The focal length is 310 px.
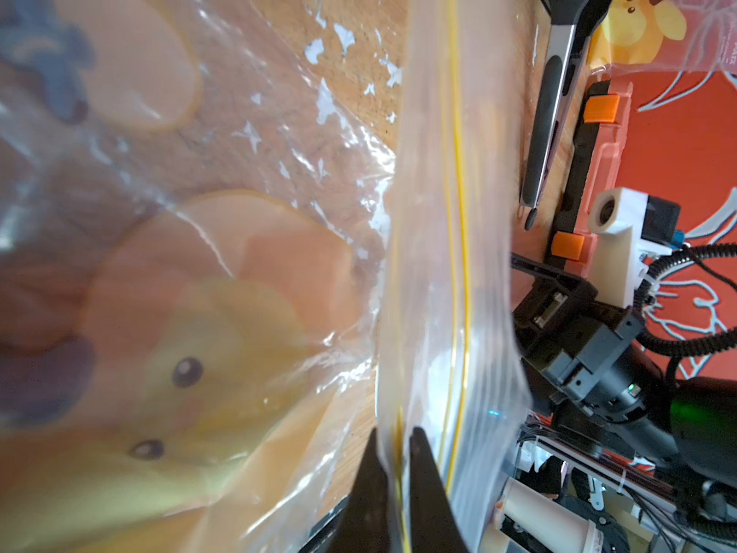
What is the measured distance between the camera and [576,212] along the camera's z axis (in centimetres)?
41.4

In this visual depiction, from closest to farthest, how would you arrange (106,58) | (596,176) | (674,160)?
(106,58), (596,176), (674,160)

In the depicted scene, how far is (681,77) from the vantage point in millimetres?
477

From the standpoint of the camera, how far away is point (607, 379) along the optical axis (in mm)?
207

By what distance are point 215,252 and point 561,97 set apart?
0.900 ft

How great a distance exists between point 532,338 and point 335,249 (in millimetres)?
185

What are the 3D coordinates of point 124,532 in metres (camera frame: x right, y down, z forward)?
(-0.066, 0.065, 0.094)

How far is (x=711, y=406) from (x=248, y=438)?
0.898 ft

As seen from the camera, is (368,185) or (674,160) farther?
(674,160)

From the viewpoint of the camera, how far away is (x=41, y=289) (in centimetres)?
7.2

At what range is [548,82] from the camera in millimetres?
221

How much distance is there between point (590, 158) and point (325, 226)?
458 mm

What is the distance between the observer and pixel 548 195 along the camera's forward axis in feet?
1.263

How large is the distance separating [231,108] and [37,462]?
0.091 metres

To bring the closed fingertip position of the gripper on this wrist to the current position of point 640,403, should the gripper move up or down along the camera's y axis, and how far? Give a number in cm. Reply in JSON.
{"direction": "down", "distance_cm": 3.9}

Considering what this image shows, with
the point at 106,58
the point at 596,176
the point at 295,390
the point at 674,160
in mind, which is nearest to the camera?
the point at 106,58

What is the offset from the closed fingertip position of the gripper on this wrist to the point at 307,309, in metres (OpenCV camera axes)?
(-0.034, -0.036, 0.031)

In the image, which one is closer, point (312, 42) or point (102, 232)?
point (102, 232)

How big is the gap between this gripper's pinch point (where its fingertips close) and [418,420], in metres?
0.119

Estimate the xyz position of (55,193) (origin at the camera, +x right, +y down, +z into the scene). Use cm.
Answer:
(-6.3, -1.6, 7.0)

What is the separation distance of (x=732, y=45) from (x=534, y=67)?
0.280 meters

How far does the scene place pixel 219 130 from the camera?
0.089 meters

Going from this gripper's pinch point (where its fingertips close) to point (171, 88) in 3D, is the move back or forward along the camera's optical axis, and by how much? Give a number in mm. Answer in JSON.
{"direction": "back", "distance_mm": 17}

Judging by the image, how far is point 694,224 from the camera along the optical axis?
48.0 centimetres

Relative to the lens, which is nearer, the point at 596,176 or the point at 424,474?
the point at 424,474

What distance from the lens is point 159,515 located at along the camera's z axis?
3.99 inches

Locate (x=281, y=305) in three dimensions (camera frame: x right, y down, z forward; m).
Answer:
(-0.031, 0.010, 0.117)
